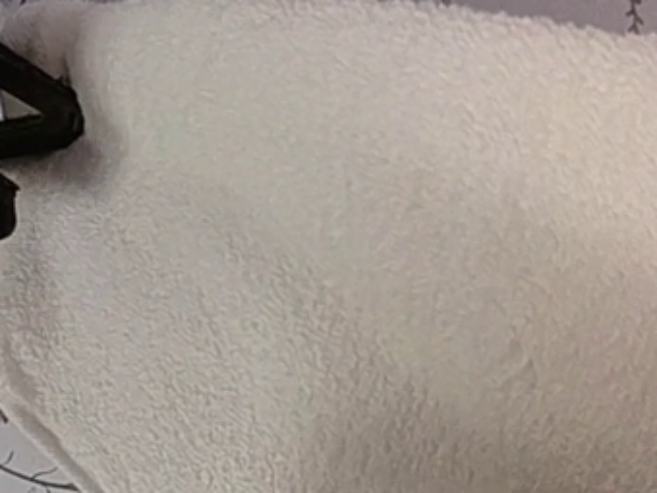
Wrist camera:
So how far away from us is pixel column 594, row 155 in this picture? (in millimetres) 96 mm.
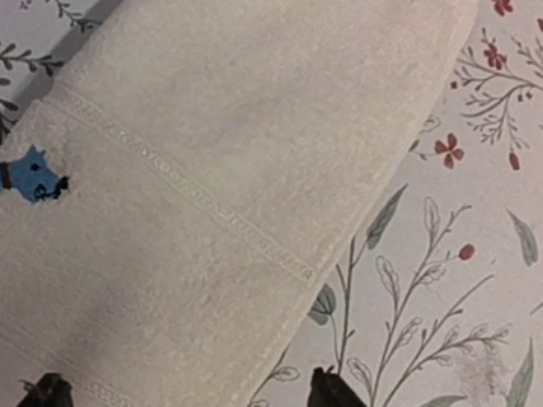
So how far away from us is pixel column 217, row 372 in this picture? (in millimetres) 164 mm.
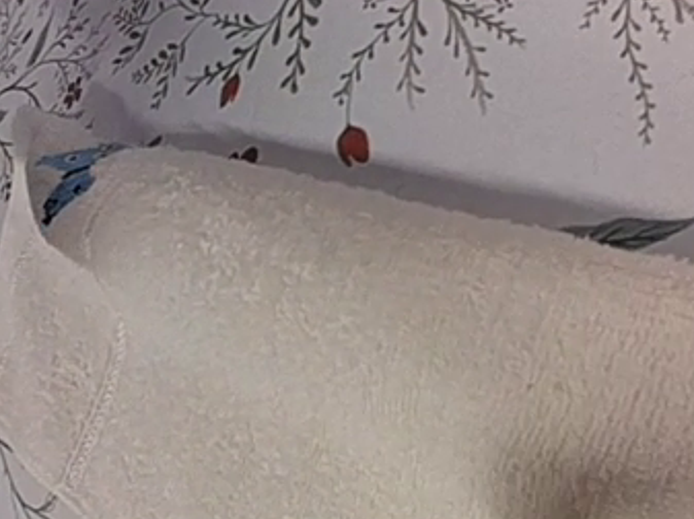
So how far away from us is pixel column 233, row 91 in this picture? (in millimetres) 204 mm.
